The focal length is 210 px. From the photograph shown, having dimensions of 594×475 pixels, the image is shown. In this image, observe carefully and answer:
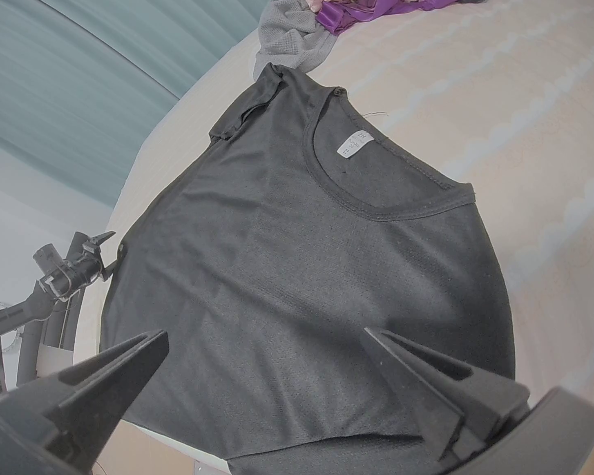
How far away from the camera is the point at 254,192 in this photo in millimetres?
222

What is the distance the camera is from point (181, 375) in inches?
6.78

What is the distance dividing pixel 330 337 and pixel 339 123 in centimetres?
19.3

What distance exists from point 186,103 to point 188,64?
2.018 feet

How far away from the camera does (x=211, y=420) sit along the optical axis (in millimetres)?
137

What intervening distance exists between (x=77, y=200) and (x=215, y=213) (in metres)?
2.668

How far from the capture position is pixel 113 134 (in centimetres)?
124.5

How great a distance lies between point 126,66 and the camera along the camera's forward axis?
0.870 metres

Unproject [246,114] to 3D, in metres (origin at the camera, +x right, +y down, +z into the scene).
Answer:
(-0.070, -0.183, 0.278)

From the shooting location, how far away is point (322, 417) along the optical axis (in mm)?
109

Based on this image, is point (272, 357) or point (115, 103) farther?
point (115, 103)

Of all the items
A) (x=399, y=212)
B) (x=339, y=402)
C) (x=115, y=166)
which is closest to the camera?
(x=339, y=402)

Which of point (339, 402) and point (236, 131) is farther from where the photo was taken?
point (236, 131)

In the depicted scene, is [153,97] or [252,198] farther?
[153,97]

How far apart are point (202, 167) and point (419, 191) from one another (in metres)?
0.318

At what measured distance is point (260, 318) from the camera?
161mm

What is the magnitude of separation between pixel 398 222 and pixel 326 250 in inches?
2.14

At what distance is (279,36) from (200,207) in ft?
1.023

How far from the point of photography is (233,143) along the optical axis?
0.299 meters

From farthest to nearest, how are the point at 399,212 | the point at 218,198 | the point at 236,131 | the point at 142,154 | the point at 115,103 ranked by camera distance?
the point at 115,103
the point at 142,154
the point at 236,131
the point at 218,198
the point at 399,212

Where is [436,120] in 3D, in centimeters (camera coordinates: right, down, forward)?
(11.9, -9.4, 14.8)

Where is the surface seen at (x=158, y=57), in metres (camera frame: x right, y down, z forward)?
(-0.855, -1.185, 0.908)

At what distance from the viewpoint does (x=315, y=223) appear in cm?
17.2
